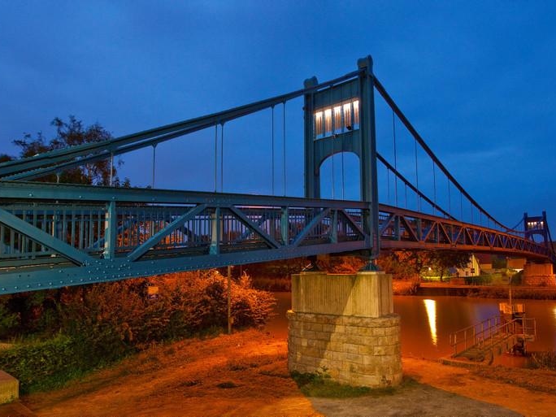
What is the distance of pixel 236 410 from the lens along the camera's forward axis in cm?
847

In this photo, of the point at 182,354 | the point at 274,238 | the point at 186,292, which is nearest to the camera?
the point at 274,238

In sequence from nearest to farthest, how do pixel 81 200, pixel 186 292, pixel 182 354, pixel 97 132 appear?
pixel 81 200
pixel 182 354
pixel 186 292
pixel 97 132

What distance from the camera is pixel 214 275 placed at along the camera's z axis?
2163 centimetres

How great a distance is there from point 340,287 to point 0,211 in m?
8.20

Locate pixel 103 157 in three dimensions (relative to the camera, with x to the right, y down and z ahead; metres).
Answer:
(-3.06, -0.90, 7.32)

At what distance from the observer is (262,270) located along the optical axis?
5772cm

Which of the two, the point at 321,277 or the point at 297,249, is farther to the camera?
the point at 321,277

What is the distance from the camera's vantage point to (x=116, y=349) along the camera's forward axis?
14.9m

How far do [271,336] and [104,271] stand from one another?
16.4 m

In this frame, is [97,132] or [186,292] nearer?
[186,292]

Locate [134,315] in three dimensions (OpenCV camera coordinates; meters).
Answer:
(-5.47, 4.09, 15.89)

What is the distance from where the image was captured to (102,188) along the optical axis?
18.8 ft

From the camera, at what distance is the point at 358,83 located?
42.0ft

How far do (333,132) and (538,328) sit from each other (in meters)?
21.8

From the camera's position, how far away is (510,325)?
21.1 m

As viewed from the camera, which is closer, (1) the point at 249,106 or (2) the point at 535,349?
(1) the point at 249,106

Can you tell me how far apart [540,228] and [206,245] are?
76410 millimetres

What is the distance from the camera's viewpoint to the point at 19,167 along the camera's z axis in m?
5.56

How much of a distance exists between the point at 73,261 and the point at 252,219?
12.4 ft

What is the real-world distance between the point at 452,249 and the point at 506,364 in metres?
5.19

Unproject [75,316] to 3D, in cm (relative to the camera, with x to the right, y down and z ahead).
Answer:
(-687, 367, 1417)

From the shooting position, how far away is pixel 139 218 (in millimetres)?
6688
